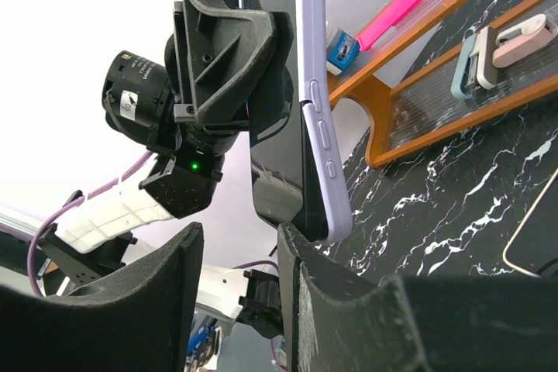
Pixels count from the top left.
the pale phone case seen at (311, 18) depth	4.8 inches
the pale phone case seen at (311, 18) left/right of gripper	Right
